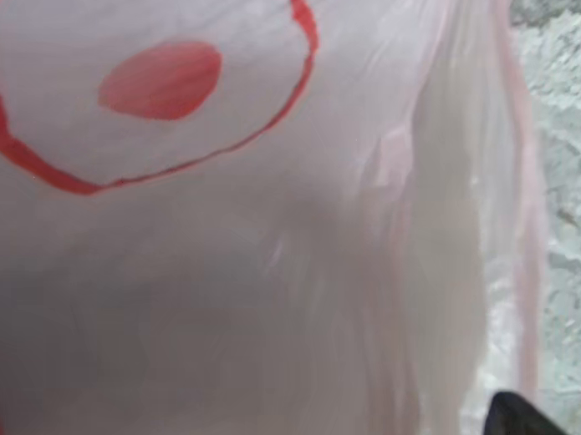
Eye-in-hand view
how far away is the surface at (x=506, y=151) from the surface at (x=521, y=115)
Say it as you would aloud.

Nine millimetres.

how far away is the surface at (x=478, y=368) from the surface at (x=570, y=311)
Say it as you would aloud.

Thirty millimetres.

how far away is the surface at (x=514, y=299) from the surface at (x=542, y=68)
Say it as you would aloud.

Fifty-two millimetres.

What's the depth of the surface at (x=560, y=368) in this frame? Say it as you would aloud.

One hundred fifty-eight millimetres.

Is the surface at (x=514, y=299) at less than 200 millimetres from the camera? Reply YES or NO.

YES.

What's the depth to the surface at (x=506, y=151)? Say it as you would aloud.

One hundred thirty-nine millimetres.

